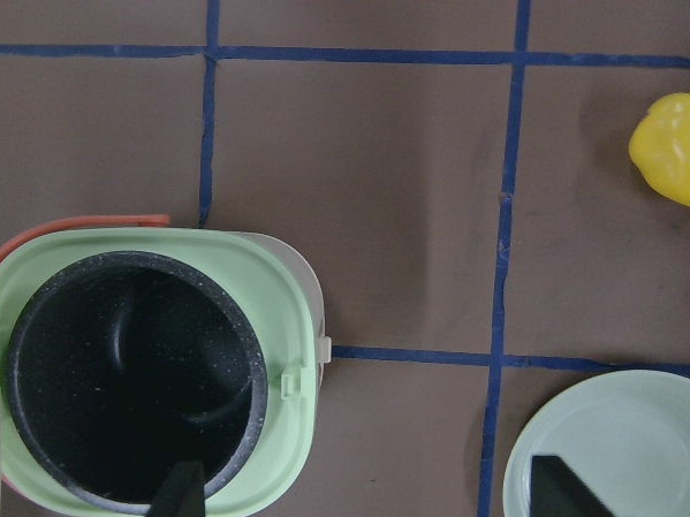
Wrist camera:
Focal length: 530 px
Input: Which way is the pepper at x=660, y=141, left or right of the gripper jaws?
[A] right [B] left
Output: A
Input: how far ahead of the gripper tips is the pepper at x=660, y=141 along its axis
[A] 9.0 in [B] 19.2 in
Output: A
